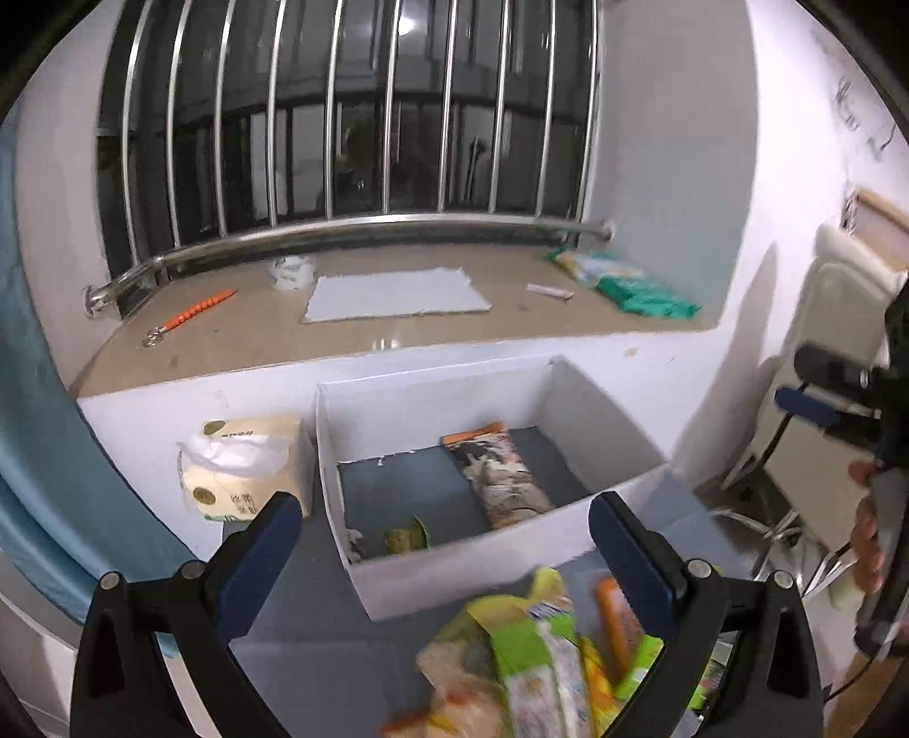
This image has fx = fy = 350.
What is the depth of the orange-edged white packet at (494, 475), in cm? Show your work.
Real span ≈ 6.2 cm
Edges: (472, 488), (522, 459)
Span in the image = √((522 - 472)² + (488 - 459)²) = 58 px
Depth = focal length · real span / span in the image = 350 · 6.2 / 58 = 37.4 cm
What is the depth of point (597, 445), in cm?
36.7
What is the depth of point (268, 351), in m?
0.391
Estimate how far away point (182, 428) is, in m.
0.365
